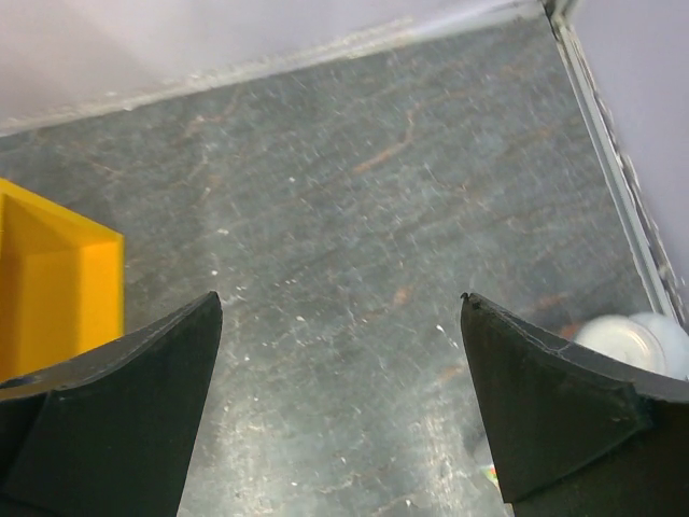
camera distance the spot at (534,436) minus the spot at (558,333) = -36.8cm.
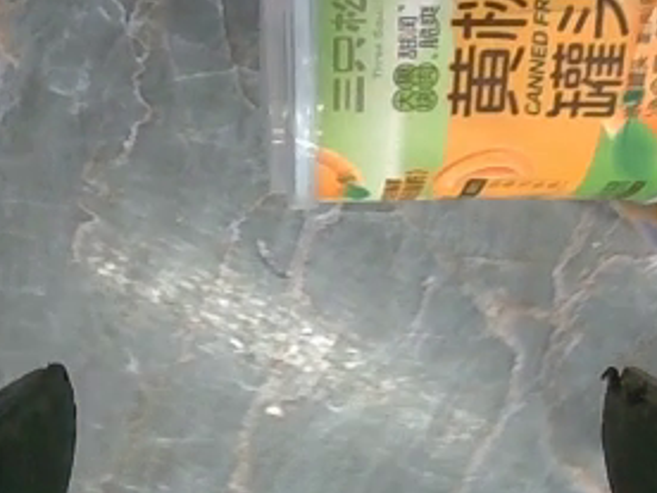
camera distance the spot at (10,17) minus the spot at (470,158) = 5.5cm.
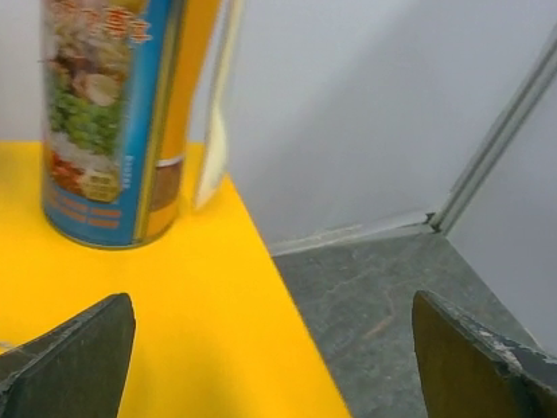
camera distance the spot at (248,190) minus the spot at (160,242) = 42.2cm.
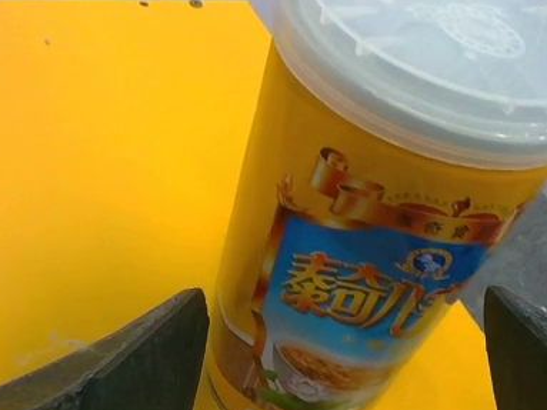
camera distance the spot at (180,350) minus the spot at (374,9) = 3.4cm.
